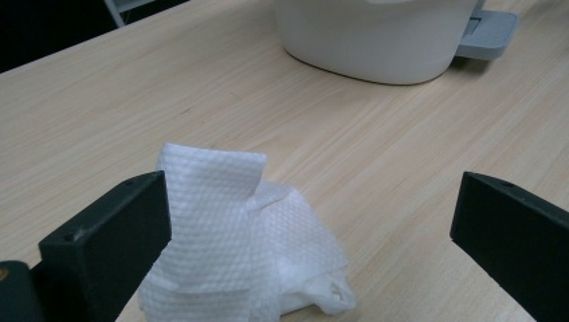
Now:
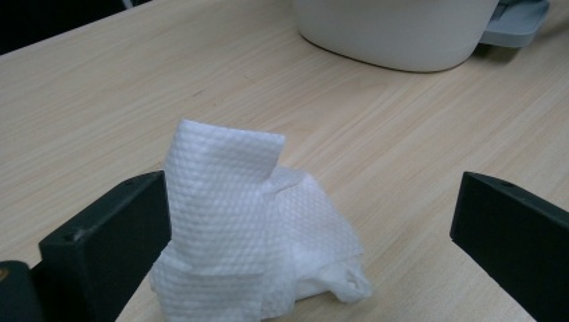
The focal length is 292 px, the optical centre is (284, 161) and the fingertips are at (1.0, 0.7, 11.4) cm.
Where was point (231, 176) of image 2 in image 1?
[215, 195]
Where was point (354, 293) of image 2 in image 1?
[339, 305]
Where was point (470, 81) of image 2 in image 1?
[448, 92]
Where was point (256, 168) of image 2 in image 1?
[240, 186]
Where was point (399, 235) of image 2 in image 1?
[382, 245]
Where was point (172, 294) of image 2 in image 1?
[159, 313]
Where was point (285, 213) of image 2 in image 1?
[271, 229]
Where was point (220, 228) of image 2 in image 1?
[206, 247]
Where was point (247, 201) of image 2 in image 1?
[232, 219]
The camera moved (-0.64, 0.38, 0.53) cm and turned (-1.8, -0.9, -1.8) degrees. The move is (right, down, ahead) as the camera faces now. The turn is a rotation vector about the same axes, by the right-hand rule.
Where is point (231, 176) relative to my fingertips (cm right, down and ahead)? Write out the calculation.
Match in image 1: (215, 195)
Lens distortion: small
Corrected for the turn = (215, 195) rotated by (1.8, 0.9, 1.8) degrees = (219, 184)
Disparity in x = 219 - 231 = -12 px
Pixels from centre = 219 - 284 = -65 px
Depth = (focal length × move right - pixels from centre × move ahead) / disparity = (292 × (-0.64) - (-65) × 0.53) / (-12) = (-186.88 - (-34.45)) / (-12) = -152.43 / (-12) = 12.7 cm
Right of the camera = (x - centre x) × depth / focal length = (231 - 284) × 12.7 / 292 = -2.3 cm
Down from the camera = (y - centre y) × depth / focal length = (176 - 161) × 12.7 / 292 = 0.7 cm
From the fingertips = (right, down, depth) - fingertips = (-2.3, 0.7, 12.7) - (1.0, 0.7, 11.4) = (-3.3, 0.0, 1.3) cm
Would the fingertips close on that exact spot? maybe
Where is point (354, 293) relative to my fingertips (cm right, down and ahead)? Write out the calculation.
Match in image 1: (339, 305)
Lens distortion: small, but the point shifts too little to triangulate reliably
Estimated depth ≈ 13.2 cm
Right of the camera = (x - centre x) × depth / focal length = (354 - 284) × 13.2 / 292 = 3.2 cm
Down from the camera = (y - centre y) × depth / focal length = (293 - 161) × 13.2 / 292 = 6.0 cm
From the fingertips = (right, down, depth) - fingertips = (3.2, 6.0, 13.2) - (1.0, 0.7, 11.4) = (2.2, 5.3, 1.8) cm
Would the fingertips close on that exact spot? no
